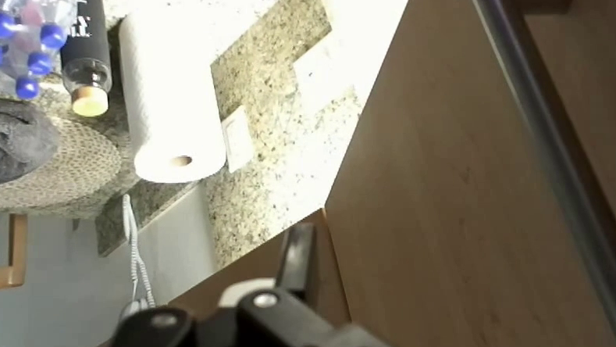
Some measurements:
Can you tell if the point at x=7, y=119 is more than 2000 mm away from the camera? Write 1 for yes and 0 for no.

0

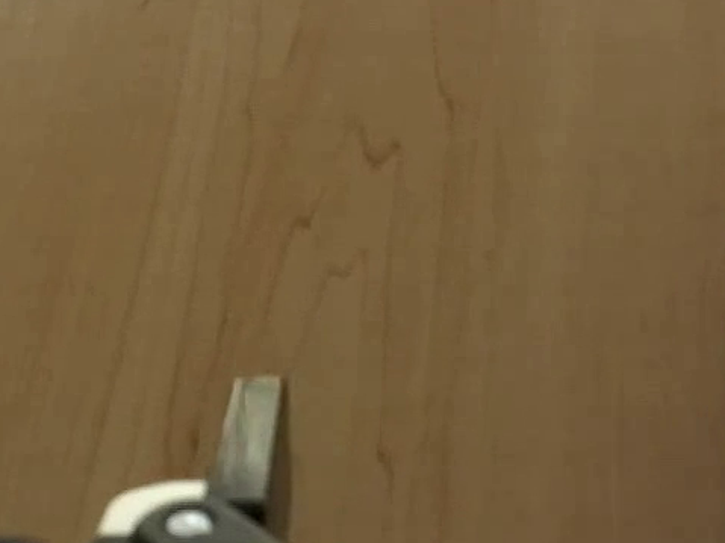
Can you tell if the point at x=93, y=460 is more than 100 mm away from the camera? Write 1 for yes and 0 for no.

1

